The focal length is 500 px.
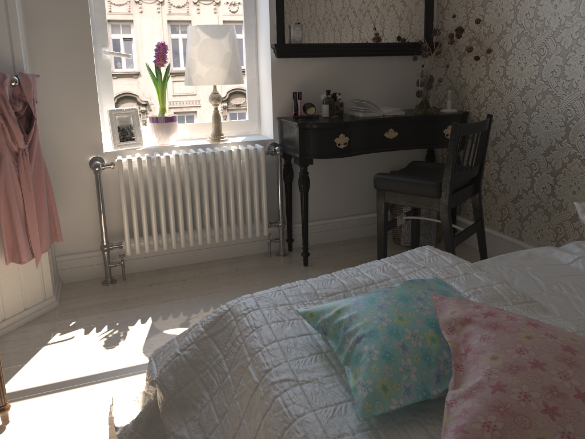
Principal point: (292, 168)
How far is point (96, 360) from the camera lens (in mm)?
1983

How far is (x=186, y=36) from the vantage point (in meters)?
2.96

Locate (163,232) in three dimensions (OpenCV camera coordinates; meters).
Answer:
(-0.69, 0.34, 2.70)

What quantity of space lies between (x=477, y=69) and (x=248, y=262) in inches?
68.5

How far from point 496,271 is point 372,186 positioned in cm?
176

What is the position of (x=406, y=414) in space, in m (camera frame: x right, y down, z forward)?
(0.20, 0.44, 0.90)

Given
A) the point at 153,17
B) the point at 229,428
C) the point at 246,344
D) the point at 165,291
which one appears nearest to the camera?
the point at 229,428

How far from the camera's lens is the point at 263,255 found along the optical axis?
3052mm

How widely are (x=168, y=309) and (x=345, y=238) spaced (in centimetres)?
130

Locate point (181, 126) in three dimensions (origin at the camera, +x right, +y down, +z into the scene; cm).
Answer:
(-67, -26, 303)

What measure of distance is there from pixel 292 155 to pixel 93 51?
3.80 feet

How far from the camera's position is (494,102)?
2.82 m

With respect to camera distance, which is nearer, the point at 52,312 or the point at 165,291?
the point at 52,312

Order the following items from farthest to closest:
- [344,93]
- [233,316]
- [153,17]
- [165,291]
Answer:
[344,93], [153,17], [165,291], [233,316]

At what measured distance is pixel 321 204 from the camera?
125 inches

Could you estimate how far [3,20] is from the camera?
2.13 m

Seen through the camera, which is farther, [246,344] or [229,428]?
[246,344]

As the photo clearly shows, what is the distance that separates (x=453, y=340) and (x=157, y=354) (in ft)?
2.96

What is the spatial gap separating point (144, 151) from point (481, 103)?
193 cm

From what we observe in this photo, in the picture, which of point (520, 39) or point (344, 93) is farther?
point (344, 93)

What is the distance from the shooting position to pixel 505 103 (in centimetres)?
275

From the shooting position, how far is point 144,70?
2.91 meters

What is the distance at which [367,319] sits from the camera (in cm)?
100
